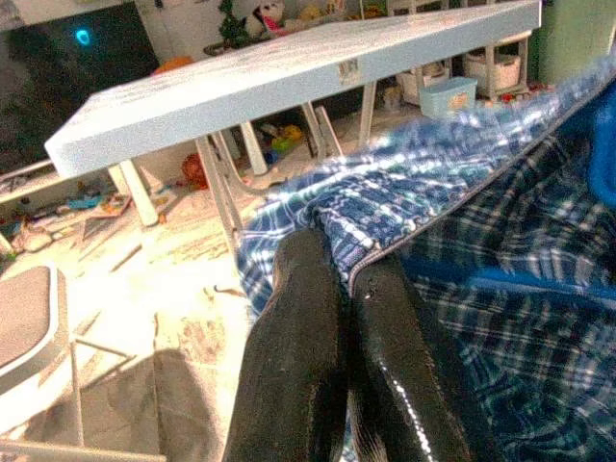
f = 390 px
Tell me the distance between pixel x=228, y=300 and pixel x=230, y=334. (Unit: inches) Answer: 6.2 in
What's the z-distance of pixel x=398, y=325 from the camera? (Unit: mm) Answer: 62 mm
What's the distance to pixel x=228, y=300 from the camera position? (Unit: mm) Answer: 1280 mm
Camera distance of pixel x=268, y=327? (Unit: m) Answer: 0.063 m
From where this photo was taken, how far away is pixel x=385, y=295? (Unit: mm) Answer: 68 mm
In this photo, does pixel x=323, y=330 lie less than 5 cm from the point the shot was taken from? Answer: no
